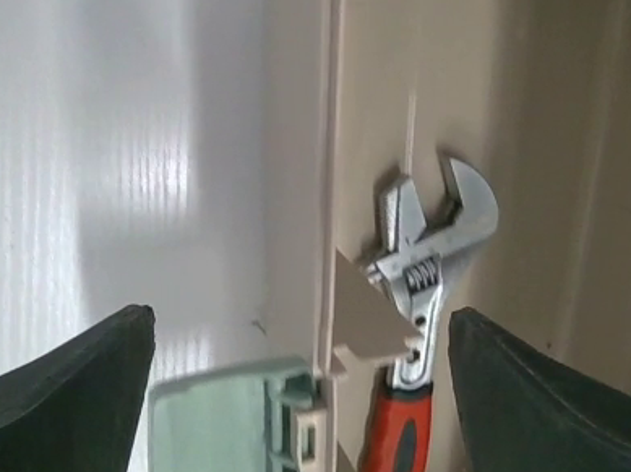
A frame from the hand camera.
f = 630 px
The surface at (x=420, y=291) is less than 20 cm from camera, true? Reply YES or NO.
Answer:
NO
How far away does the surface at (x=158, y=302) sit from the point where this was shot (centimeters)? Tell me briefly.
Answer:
The range from the camera to the surface at (x=158, y=302) is 28.3 cm.
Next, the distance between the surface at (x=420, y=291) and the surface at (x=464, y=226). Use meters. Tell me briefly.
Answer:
Between the surface at (x=420, y=291) and the surface at (x=464, y=226), the distance is 0.039 m.
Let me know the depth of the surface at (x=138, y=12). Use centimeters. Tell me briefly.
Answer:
From the viewpoint of this photo, the surface at (x=138, y=12) is 24.1 cm away.
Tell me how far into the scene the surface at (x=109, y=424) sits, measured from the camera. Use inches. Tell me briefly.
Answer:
Seen from the camera, the surface at (x=109, y=424) lies at a depth of 4.7 in.
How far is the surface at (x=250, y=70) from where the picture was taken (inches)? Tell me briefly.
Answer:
The surface at (x=250, y=70) is at a depth of 10.3 in.
